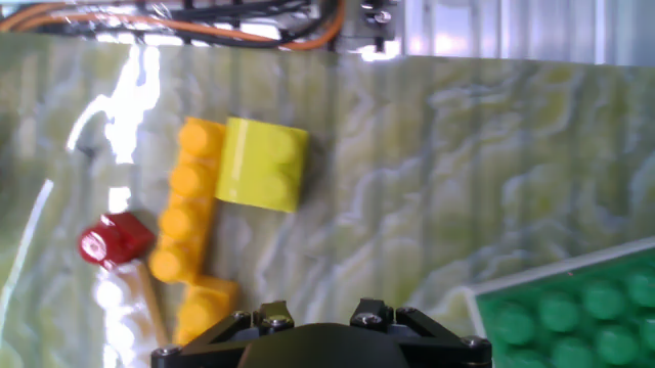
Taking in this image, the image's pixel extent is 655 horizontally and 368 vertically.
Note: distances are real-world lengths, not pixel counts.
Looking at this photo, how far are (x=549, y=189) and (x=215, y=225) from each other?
273mm

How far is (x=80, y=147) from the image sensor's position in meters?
0.38

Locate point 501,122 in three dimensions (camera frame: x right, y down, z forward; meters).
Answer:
(0.140, -0.047, 0.379)

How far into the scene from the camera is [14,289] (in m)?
0.38

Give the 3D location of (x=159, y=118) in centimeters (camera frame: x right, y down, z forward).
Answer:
(-14.0, -5.1, 38.0)

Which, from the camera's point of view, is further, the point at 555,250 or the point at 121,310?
the point at 555,250

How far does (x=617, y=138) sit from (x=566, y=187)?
58 mm

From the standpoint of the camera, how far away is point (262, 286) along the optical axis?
14.87 inches

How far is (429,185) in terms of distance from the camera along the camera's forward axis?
1.241 feet

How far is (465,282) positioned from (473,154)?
0.342 feet

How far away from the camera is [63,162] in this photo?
37.9 cm

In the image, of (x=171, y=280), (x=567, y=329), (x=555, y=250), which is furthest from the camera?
(x=555, y=250)

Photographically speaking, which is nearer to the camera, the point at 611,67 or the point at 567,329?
the point at 567,329

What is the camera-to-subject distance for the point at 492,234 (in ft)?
1.24

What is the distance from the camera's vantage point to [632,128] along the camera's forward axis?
1.239ft

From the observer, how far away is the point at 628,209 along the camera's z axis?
376mm

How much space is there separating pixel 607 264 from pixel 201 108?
33.2 centimetres

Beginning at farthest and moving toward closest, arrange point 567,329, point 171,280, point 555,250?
1. point 555,250
2. point 171,280
3. point 567,329

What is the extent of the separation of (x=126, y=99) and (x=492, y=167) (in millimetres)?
304

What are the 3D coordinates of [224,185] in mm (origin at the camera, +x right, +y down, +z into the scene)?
(-80, 4, 348)

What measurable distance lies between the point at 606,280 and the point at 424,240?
12.8 centimetres

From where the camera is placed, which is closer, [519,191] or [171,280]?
[171,280]

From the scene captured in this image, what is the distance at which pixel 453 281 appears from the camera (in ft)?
1.24
